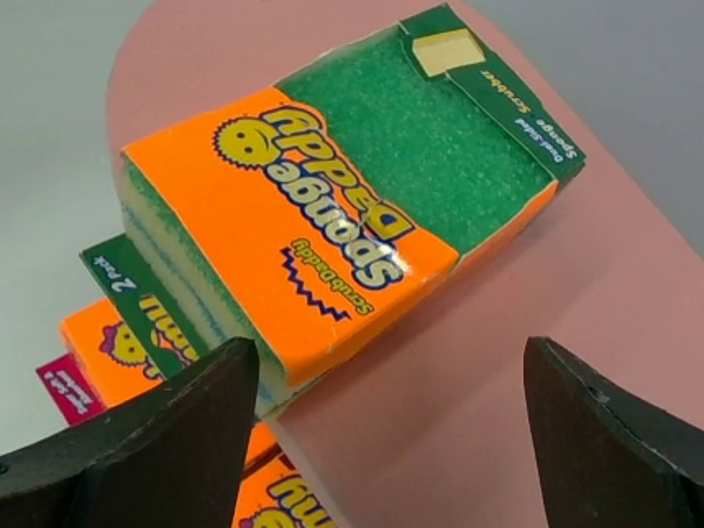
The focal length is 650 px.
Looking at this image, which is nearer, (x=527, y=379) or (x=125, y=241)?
(x=527, y=379)

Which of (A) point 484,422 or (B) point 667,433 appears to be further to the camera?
(A) point 484,422

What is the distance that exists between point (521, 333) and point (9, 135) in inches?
21.11

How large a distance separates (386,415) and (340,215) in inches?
2.60

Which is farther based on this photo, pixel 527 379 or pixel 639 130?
pixel 639 130

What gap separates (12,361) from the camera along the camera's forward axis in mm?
510

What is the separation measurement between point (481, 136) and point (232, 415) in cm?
10.8

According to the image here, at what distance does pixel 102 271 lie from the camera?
0.624 feet

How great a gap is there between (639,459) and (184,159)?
121 millimetres

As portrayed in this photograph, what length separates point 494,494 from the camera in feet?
0.621

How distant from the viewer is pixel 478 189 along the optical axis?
0.177 metres

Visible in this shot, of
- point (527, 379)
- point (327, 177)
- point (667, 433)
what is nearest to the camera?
point (667, 433)

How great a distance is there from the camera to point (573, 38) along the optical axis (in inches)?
18.27

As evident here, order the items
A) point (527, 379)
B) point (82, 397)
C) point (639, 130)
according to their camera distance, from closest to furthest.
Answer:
point (527, 379)
point (82, 397)
point (639, 130)

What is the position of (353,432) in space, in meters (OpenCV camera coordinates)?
(0.001, 0.049, 0.187)

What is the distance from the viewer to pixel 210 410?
113mm

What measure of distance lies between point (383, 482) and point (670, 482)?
0.407 feet

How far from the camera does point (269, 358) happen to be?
0.483ft

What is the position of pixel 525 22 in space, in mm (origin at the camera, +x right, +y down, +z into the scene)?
(136, -189, 490)

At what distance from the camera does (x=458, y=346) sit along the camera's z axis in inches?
8.16

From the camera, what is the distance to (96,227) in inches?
22.62

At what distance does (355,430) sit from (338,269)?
0.057 meters

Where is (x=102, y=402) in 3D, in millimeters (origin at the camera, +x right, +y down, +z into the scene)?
(-112, 63, 300)
